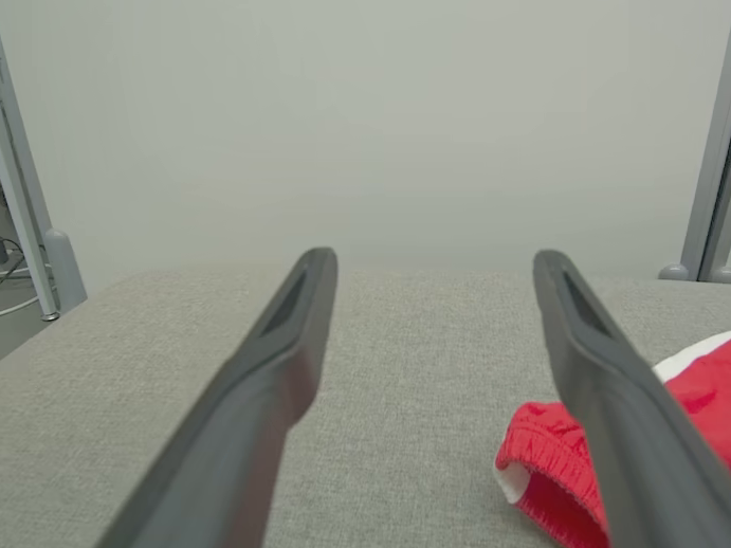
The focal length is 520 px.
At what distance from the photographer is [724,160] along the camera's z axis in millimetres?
611

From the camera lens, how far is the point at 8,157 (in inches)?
37.14

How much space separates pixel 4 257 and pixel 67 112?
806mm

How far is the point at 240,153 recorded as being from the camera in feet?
2.632

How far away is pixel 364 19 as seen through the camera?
2.156ft

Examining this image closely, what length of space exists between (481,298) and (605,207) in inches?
14.59

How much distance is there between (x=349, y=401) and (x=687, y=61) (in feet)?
1.907

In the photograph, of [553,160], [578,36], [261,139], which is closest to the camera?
[578,36]

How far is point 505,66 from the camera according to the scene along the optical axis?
0.632 metres

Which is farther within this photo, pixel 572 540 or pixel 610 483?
pixel 572 540

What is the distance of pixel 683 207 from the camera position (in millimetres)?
651

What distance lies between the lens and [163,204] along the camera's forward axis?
0.885 m

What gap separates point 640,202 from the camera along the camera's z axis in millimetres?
665

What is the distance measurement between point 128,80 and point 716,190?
2.806ft

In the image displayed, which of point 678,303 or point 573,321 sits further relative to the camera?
point 678,303

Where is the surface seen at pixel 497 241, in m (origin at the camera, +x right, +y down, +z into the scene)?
(0.198, -0.049, 0.752)

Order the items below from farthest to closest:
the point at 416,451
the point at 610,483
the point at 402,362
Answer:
the point at 402,362
the point at 416,451
the point at 610,483

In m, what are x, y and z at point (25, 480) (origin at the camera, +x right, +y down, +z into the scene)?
(-0.170, 0.104, 0.299)

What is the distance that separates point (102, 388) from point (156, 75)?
56.7 centimetres

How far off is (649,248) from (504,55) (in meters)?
0.343

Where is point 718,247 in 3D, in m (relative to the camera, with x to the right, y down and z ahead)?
(0.502, -0.036, 0.667)

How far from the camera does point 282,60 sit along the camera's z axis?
2.344ft

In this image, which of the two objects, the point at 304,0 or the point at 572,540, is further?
the point at 304,0
